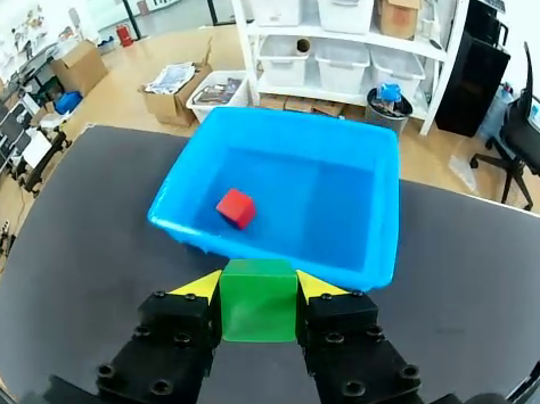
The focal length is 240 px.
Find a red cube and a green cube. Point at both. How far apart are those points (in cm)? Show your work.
Red cube: at (235, 206), depth: about 25.2 cm
Green cube: at (258, 288), depth: about 9.5 cm
Difference in the image plane: about 3.8 cm
Depth difference = 25.2 - 9.5 = 15.7 cm
Straight-line distance = sqrt(difference in the image plane^2 + depth difference^2) = sqrt(3.8^2 + 15.7^2) = 16.2 cm
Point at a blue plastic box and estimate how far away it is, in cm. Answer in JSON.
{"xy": [319, 176], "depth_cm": 29.3}
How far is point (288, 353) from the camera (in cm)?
18.9
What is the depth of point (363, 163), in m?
0.280
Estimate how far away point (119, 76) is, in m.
2.182
